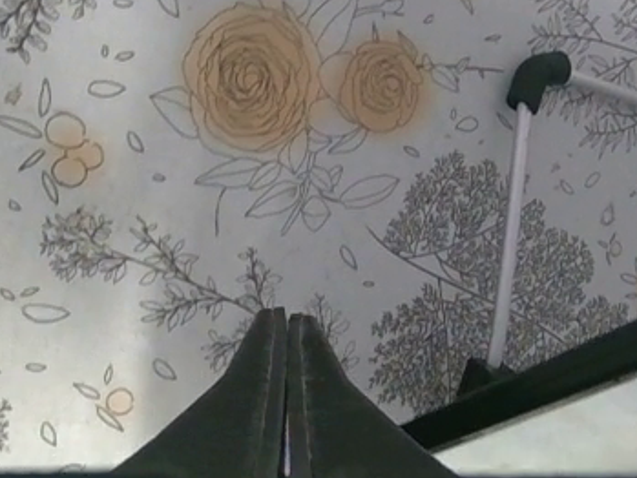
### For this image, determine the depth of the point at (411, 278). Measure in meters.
Approximately 0.245 m

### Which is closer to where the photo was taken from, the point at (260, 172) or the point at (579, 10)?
The point at (260, 172)

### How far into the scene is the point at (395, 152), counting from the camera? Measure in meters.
Approximately 0.234 m

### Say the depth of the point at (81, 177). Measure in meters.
Approximately 0.191 m

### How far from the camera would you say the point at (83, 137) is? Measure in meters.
Approximately 0.190 m

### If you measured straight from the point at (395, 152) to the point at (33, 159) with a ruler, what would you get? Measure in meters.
Approximately 0.103 m

